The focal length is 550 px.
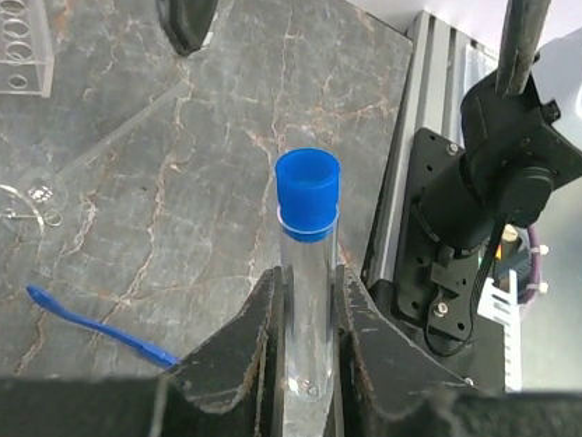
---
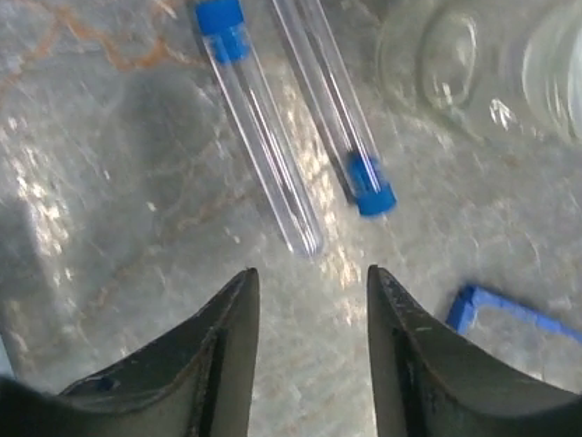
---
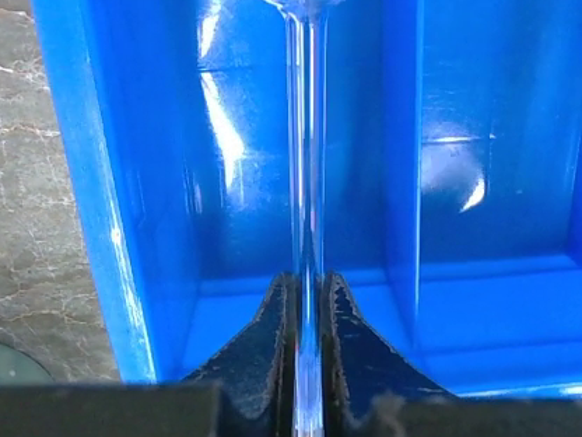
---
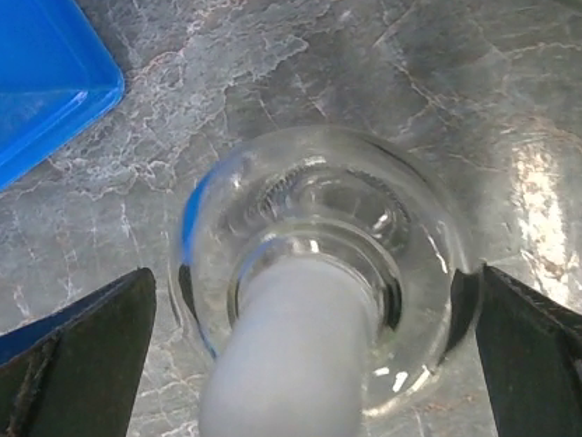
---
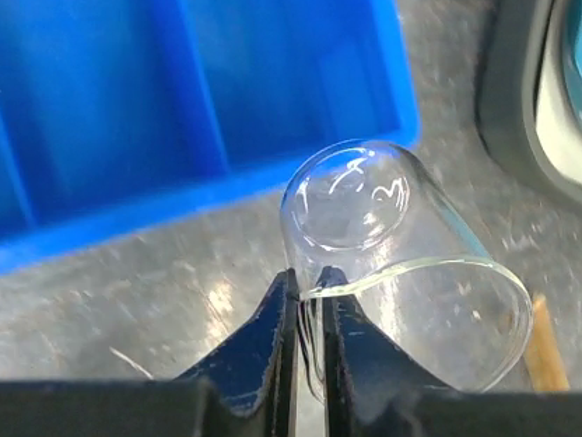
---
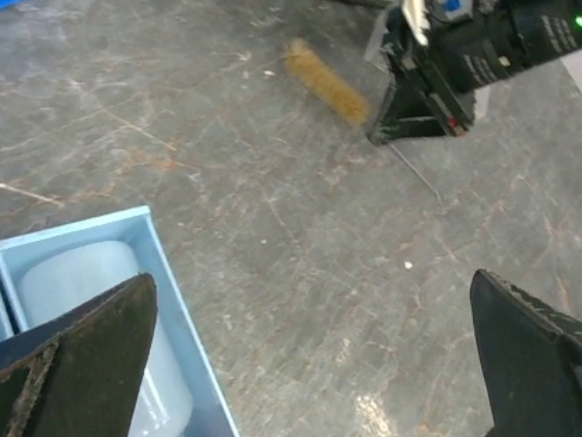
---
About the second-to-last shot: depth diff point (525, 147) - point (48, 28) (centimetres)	6
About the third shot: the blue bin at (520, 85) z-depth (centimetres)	21
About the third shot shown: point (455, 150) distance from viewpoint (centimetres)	22
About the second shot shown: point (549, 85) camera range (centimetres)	11
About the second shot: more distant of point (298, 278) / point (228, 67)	point (298, 278)
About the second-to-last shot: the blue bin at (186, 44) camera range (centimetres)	24
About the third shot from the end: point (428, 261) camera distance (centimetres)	13
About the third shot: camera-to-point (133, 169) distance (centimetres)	15
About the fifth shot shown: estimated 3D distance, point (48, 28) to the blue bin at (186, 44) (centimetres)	8
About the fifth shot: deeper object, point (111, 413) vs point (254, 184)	point (254, 184)
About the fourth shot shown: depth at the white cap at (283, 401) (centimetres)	8
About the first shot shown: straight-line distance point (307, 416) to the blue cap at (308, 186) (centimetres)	25
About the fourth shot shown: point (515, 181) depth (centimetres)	16
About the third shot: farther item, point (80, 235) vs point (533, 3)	point (80, 235)
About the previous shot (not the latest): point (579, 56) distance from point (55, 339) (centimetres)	36
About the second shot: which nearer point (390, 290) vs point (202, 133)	point (390, 290)
